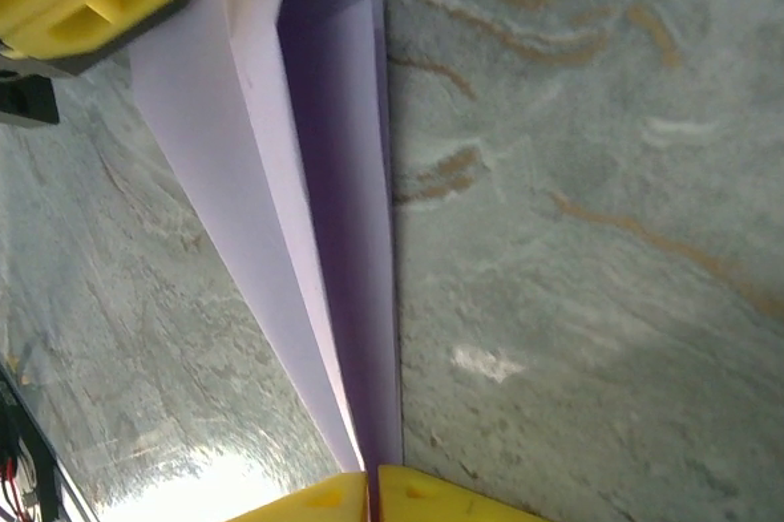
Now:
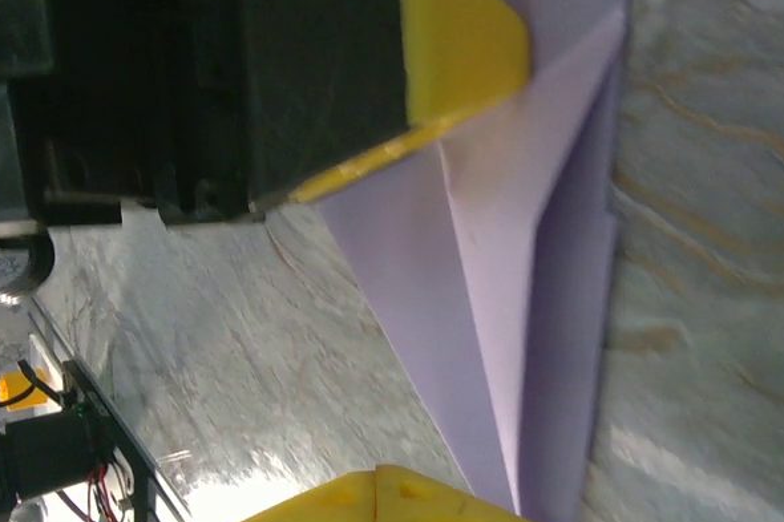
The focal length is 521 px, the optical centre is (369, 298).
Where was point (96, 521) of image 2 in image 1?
[15, 521]
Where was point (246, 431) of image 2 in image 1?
[112, 397]
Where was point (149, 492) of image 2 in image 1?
[56, 482]
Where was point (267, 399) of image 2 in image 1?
[122, 355]
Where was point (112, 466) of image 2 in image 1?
[19, 459]
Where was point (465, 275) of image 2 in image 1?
[261, 147]
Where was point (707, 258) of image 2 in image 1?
[499, 31]
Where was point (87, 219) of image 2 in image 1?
moved
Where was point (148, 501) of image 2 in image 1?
[56, 493]
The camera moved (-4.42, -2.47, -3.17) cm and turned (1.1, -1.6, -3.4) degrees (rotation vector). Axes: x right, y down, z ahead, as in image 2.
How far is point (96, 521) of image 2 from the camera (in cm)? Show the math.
Match in image 1: (15, 521)
Lens distortion: small
Corrected for the turn = (15, 521) rotated by (-1.1, 1.6, 3.4) degrees = (21, 508)
Shift in x = 21 − 96 = -75 px
Pixels from centre = 21 − 369 = -348 px
Depth = (focal length × move right − pixels from centre × move ahead) / shift = (521 × (-4.42) − (-348) × (-3.17)) / (-75) = (-2302.82 − 1103.16) / (-75) = -3405.98 / (-75) = 45.4 cm
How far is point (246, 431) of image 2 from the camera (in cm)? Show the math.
Match in image 1: (112, 397)
Lens distortion: small
Corrected for the turn = (112, 397) rotated by (-1.1, 1.6, 3.4) degrees = (123, 391)
Shift in x = 123 − 246 = -123 px
Pixels from centre = 123 − 369 = -246 px
Depth = (focal length × move right − pixels from centre × move ahead) / shift = (521 × (-4.42) − (-246) × (-3.17)) / (-123) = (-2302.82 − 779.82) / (-123) = -3082.64 / (-123) = 25.1 cm
